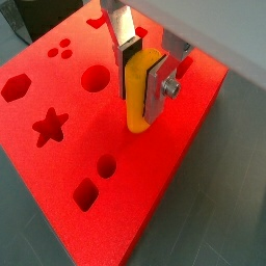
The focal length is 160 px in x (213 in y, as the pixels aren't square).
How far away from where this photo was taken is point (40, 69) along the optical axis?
7.95 inches

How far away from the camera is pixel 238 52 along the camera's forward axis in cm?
5.8

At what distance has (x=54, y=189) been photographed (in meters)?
0.14

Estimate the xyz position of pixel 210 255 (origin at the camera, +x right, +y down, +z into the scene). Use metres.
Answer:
(0.077, 0.087, 0.155)

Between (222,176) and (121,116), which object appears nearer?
(121,116)

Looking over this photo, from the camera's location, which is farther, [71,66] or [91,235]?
[71,66]

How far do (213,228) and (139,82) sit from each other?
0.14 meters

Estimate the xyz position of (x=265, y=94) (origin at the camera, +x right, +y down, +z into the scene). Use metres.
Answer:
(0.198, -0.044, 0.236)

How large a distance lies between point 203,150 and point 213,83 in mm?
61

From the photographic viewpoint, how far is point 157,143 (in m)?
0.15

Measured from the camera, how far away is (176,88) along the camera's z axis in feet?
0.36

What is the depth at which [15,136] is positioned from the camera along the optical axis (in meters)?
0.16

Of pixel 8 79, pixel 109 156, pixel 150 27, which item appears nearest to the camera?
pixel 109 156

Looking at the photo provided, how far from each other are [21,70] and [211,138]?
250mm

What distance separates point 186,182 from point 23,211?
0.18m

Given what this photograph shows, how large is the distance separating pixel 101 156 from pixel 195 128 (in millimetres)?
96

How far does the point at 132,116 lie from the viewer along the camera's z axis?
142 mm

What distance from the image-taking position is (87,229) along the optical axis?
0.12 m

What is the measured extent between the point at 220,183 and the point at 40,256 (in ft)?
0.65

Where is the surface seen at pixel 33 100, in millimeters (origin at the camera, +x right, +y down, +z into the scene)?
(-107, -28, 180)

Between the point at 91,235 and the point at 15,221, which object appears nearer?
the point at 91,235

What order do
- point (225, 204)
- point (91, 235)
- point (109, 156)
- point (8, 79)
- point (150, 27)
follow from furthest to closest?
1. point (150, 27)
2. point (8, 79)
3. point (225, 204)
4. point (109, 156)
5. point (91, 235)

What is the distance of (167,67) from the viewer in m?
0.10
